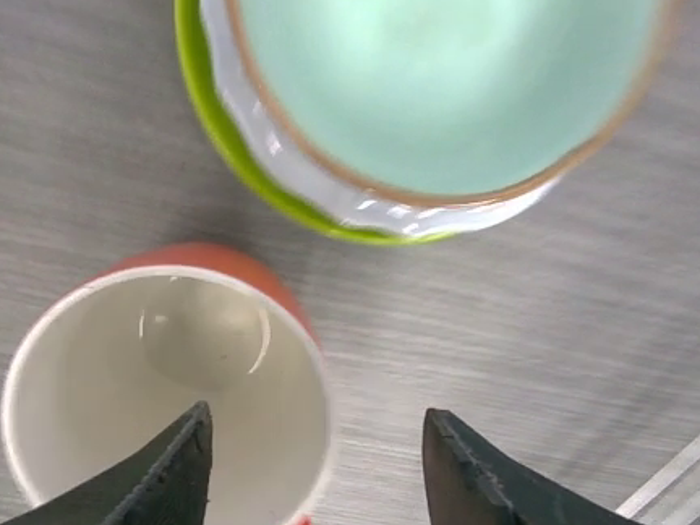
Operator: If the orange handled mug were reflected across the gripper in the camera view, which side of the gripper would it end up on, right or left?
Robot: Right.
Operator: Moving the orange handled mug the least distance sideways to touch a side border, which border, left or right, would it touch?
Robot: Left.
